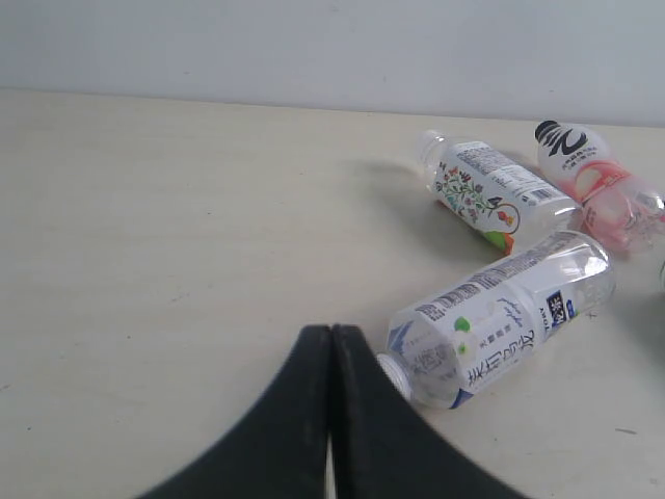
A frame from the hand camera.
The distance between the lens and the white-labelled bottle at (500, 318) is 30.8 cm.
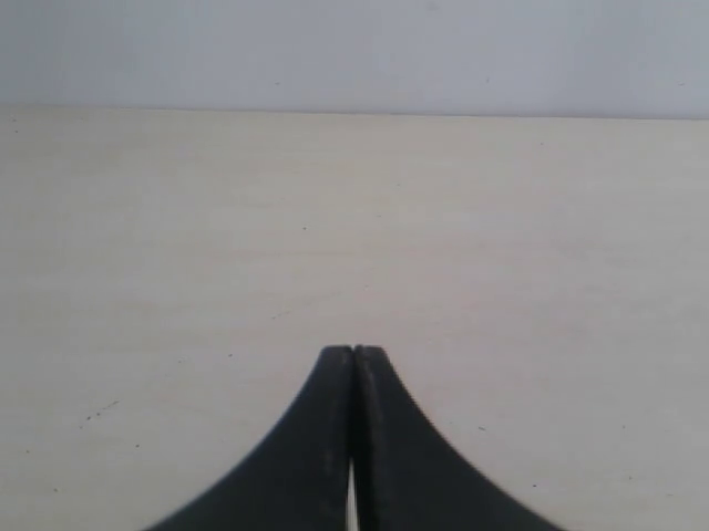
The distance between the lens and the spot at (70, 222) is 45.7 cm.
